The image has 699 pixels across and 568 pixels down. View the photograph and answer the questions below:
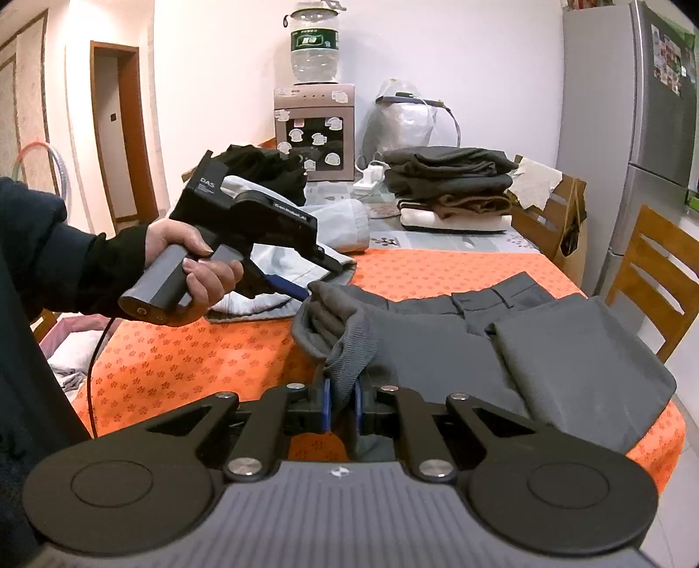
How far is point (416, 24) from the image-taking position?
969 millimetres

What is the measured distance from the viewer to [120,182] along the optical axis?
3.03 metres

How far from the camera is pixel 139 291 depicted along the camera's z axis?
0.21 metres

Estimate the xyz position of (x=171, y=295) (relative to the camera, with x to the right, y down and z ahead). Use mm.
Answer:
(-135, -1, 234)

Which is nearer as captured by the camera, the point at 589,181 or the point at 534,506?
the point at 534,506

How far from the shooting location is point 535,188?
3.803ft

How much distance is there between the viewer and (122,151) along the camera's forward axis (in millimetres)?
2864

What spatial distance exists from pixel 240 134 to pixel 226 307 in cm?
107.6

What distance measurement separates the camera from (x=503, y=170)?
0.64 metres

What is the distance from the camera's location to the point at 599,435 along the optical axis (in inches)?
9.00

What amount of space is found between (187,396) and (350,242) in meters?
0.39

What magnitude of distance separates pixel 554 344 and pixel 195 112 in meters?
1.47

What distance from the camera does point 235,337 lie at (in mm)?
413

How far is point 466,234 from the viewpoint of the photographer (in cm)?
70.5

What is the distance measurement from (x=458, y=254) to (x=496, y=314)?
0.23 m

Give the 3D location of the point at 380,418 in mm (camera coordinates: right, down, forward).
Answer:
(11, 35, 89)

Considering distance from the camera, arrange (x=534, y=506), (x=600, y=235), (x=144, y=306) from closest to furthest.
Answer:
(x=534, y=506) < (x=144, y=306) < (x=600, y=235)

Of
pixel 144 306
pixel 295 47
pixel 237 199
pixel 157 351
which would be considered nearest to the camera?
pixel 144 306

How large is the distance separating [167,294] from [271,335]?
0.652 feet

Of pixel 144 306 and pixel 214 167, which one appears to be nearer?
pixel 144 306

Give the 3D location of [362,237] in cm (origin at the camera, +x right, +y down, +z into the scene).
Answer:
(3.6, -10.7, 59.0)

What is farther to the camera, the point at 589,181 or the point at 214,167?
the point at 589,181

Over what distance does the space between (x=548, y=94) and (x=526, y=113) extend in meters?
0.18
